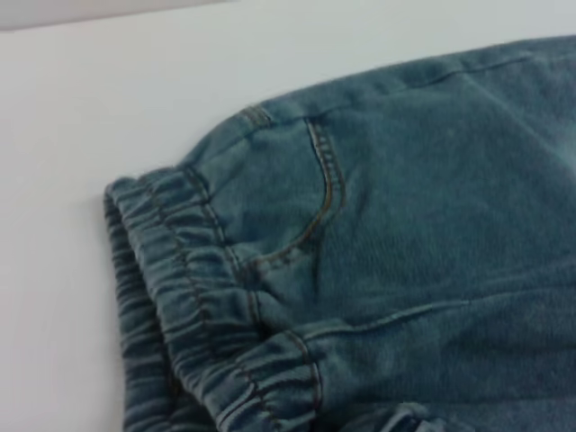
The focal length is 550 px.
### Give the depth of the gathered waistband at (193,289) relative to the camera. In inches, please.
10 inches.

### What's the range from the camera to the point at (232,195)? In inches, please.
12 inches.

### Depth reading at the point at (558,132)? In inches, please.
14 inches.

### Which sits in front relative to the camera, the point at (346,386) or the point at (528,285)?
The point at (346,386).

